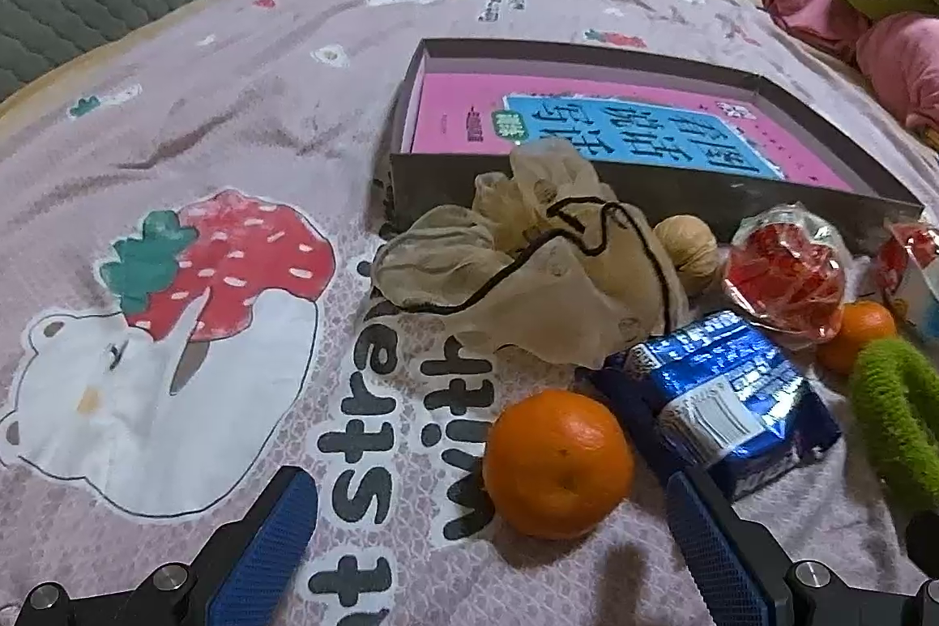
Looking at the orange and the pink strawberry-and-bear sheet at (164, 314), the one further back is the pink strawberry-and-bear sheet.
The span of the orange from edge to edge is 3.8 cm.
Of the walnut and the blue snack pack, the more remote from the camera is the walnut.
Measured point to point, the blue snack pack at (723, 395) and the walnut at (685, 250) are 6.6 cm apart.
